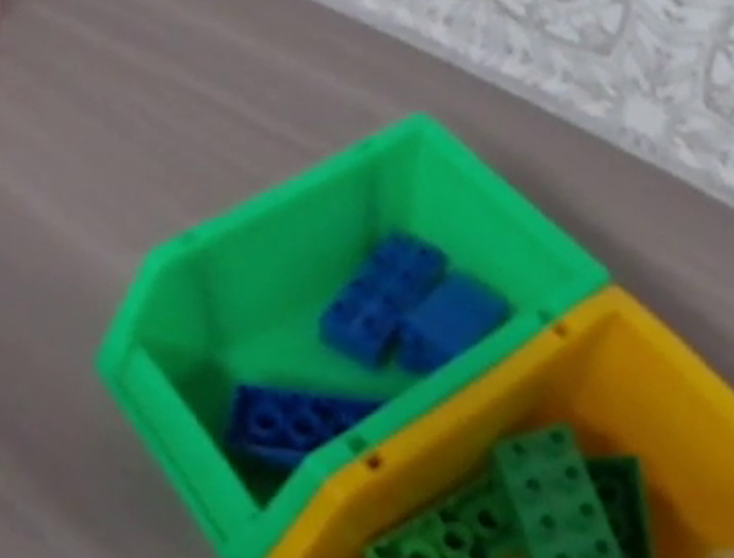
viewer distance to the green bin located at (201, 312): 37 cm
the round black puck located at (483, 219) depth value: Not found
